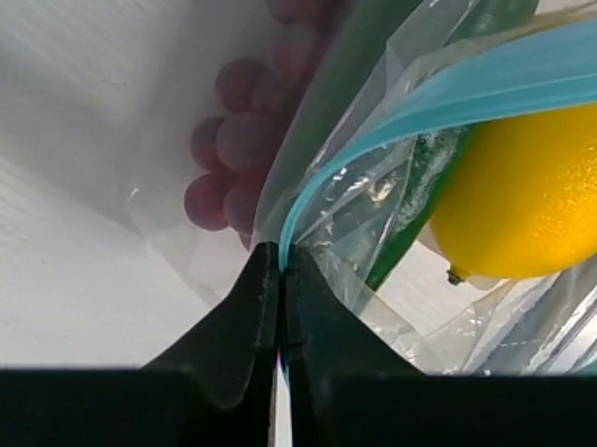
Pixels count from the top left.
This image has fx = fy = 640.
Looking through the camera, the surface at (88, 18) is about 0.204 metres away.
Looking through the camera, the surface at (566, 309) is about 0.392 metres away.
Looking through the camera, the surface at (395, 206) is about 0.158 metres away.
